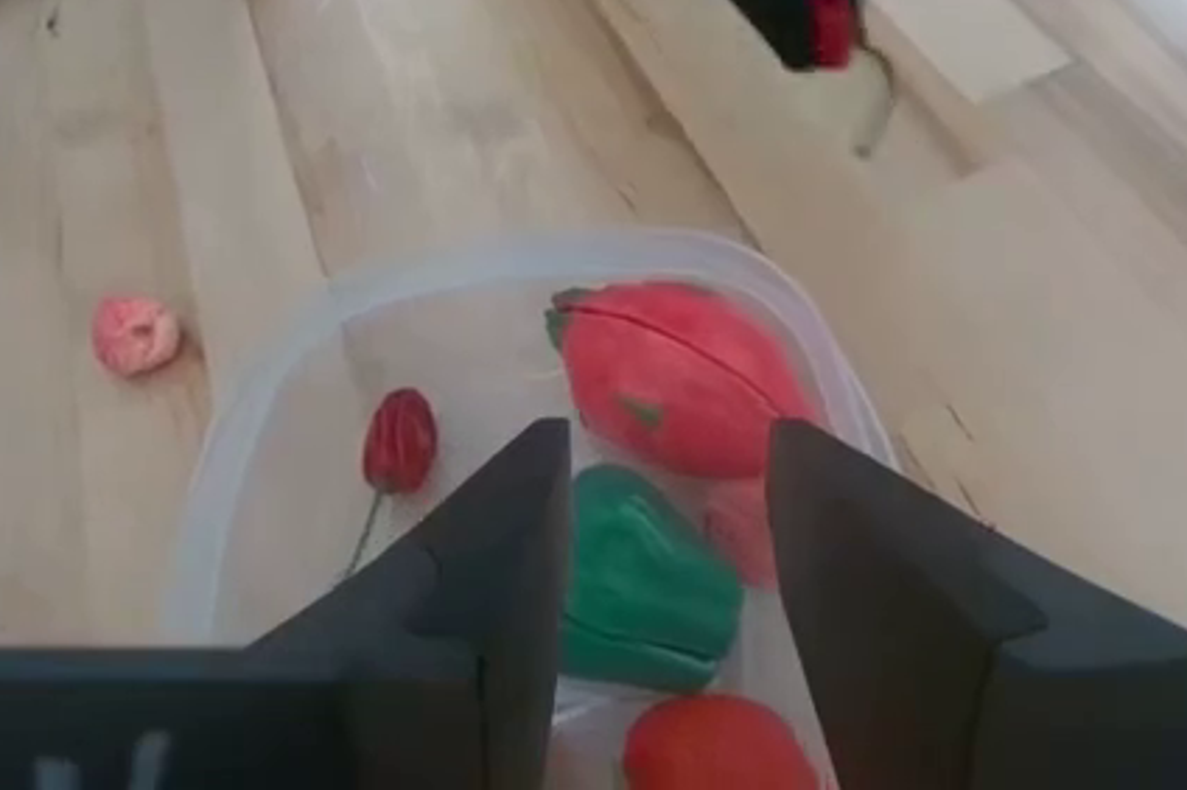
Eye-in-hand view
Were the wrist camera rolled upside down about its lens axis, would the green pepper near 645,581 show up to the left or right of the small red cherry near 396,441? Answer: left
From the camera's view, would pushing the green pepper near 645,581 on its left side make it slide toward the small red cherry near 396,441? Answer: no
